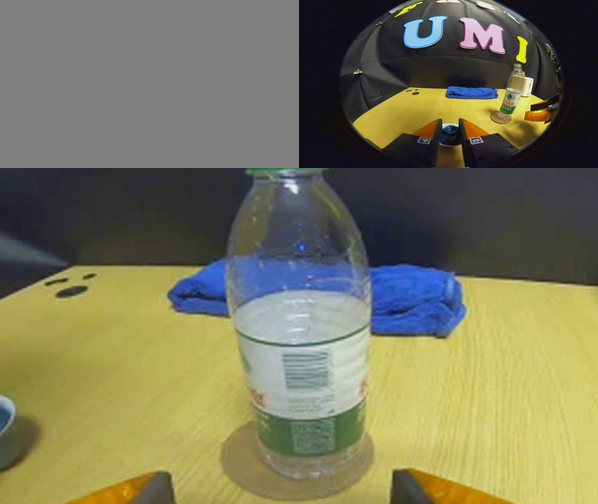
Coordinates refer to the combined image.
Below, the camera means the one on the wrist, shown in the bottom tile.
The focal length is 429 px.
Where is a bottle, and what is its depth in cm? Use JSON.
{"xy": [299, 329], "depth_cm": 18.9}
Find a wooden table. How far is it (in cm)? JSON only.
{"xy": [559, 410], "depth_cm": 28.2}
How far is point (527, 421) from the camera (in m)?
0.278
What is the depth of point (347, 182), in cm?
50.8
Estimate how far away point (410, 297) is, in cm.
44.9
